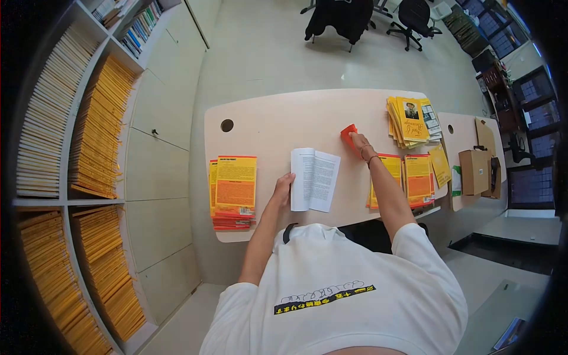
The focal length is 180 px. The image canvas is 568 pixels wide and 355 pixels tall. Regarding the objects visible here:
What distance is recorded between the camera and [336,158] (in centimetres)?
72.3

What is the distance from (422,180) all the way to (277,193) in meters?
0.675

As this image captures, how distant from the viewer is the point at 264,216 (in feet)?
1.805

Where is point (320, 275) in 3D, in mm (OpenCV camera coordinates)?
(54, 173, 278)

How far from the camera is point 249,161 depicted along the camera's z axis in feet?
2.216

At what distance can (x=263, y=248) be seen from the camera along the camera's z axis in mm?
471

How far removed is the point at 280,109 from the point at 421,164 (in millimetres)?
708

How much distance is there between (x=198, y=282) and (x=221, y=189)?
1.229 m

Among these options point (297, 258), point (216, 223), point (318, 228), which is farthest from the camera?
point (216, 223)

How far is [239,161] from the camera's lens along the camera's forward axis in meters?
0.678

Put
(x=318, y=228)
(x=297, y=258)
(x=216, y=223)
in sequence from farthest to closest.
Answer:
(x=216, y=223), (x=318, y=228), (x=297, y=258)

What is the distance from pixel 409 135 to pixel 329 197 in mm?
458

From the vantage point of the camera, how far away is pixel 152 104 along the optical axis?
1192mm

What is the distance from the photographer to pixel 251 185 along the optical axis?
674mm

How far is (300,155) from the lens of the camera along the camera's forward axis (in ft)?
2.226

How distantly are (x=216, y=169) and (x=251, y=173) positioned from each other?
5.70 inches

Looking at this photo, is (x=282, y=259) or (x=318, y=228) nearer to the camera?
(x=282, y=259)

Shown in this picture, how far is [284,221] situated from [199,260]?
4.053ft

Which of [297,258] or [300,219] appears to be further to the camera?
[300,219]

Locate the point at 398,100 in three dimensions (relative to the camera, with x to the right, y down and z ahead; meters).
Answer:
(0.496, -0.346, 0.668)

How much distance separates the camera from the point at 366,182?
27.85 inches

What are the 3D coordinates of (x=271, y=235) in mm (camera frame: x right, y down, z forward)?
(-52, 176, 513)

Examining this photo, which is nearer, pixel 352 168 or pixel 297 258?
pixel 297 258
